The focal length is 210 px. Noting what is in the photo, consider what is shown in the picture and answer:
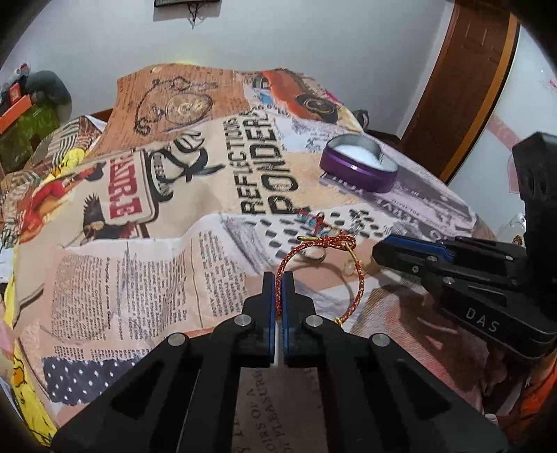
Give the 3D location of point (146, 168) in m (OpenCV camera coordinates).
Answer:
(-0.166, -0.070, 0.225)

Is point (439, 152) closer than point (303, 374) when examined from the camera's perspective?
No

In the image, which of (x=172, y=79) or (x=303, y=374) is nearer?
(x=303, y=374)

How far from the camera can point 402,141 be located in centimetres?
187.3

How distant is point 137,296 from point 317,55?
1661mm

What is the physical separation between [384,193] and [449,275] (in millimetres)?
181

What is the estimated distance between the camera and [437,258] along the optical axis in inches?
4.17

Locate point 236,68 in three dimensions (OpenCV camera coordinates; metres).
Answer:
(-0.273, -1.023, 1.115)

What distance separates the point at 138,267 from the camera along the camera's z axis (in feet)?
0.482

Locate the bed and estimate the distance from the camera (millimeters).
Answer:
(139, 272), 145 millimeters

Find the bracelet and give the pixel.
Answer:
(322, 272)

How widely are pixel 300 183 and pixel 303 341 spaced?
0.623 ft

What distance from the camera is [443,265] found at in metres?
0.096

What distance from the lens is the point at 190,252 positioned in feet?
0.501

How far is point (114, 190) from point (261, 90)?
61.9 cm

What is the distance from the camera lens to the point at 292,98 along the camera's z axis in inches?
25.00

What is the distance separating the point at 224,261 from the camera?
14.9cm

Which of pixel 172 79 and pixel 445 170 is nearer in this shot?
pixel 172 79

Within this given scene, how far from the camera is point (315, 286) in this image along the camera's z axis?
14.5 centimetres
